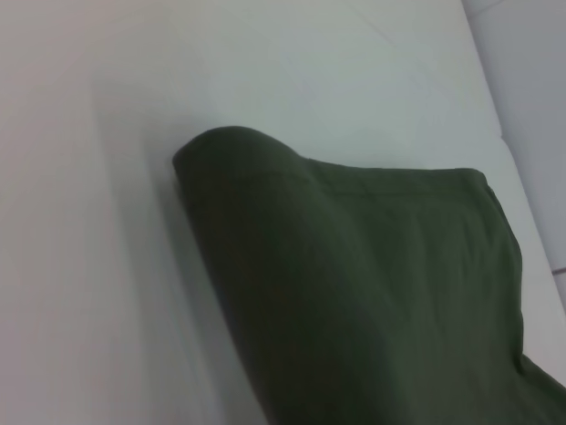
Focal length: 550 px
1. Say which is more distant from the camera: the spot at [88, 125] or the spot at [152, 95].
the spot at [152, 95]
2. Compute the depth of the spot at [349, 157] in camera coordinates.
roughly 32.3 cm
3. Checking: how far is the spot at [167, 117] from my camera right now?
roughly 20.5 cm
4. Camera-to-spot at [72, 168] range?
roughly 16.3 cm
